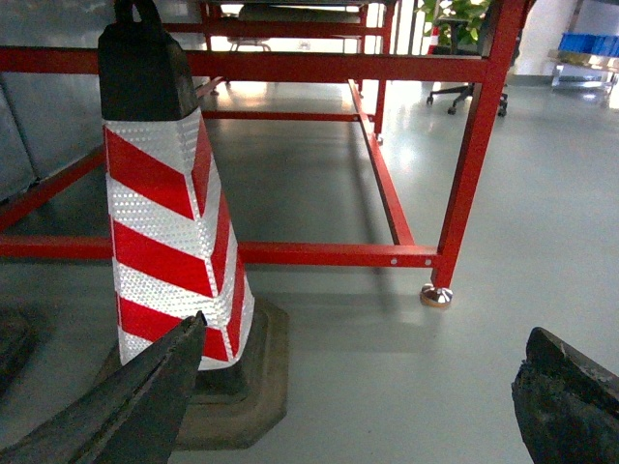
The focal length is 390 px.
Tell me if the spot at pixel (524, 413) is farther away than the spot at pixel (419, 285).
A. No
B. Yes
A
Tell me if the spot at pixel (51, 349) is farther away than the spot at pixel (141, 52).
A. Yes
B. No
A
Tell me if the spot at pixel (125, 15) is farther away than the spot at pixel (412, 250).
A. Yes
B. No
B
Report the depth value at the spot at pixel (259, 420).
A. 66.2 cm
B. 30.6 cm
A
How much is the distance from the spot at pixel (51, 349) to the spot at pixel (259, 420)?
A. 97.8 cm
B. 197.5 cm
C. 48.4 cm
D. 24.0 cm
C
